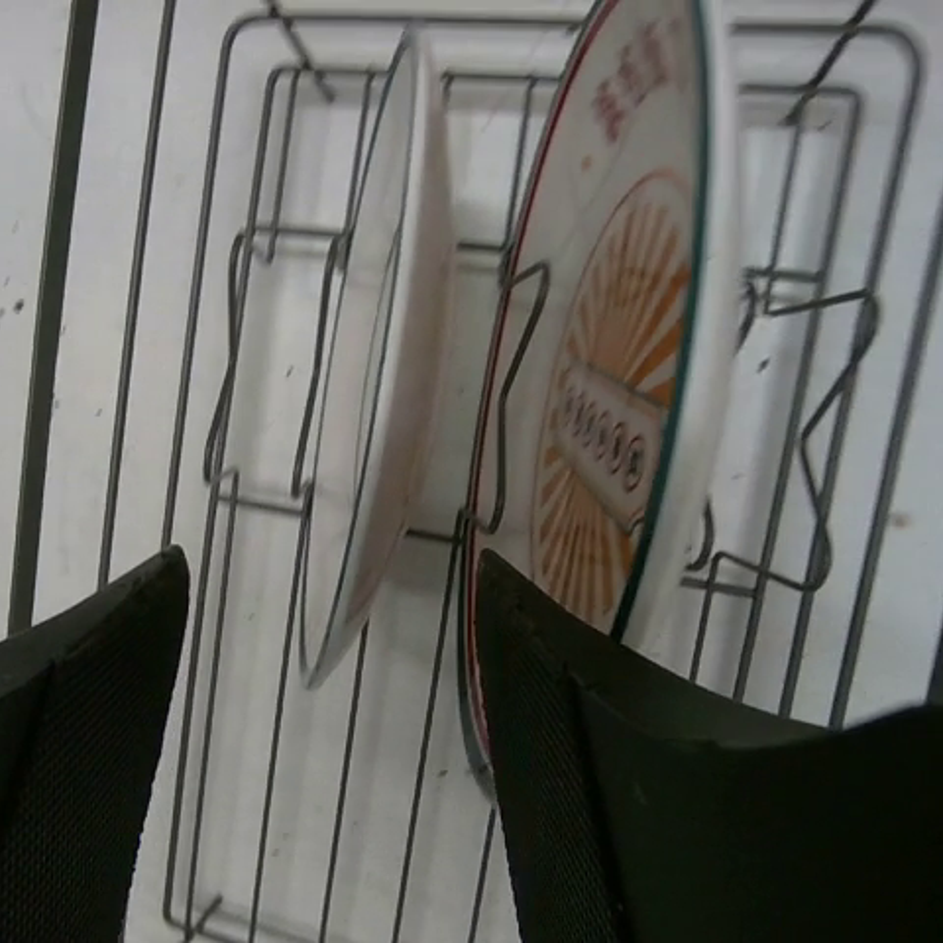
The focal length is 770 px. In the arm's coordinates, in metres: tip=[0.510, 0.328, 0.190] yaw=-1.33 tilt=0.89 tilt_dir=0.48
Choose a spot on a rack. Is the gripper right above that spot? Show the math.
Rack: pixel (219, 894)
Spot straight below the gripper: (460, 515)
Offset right in the picture: about -0.110 m
Offset up in the picture: about -0.181 m
Picture right, in the arm's axes = (cos(yaw), sin(yaw)) = (cos(-1.33), sin(-1.33)) = (0.238, -0.971)
Picture up, in the arm's axes = (-sin(yaw), cos(yaw)) = (0.971, 0.238)
Move = offset right * picture right + offset up * picture up = -0.110 * (0.238, -0.971) + (-0.181) * (0.971, 0.238) = (-0.202, 0.064) m
Target = tip + move = (0.510, 0.328) + (-0.202, 0.064) = (0.308, 0.392) m
Length of the move = sqrt((-0.202)^2 + 0.064^2) = 0.212 m
Lined up (within 0.02 m)? 0.212 >= 0.02, so no
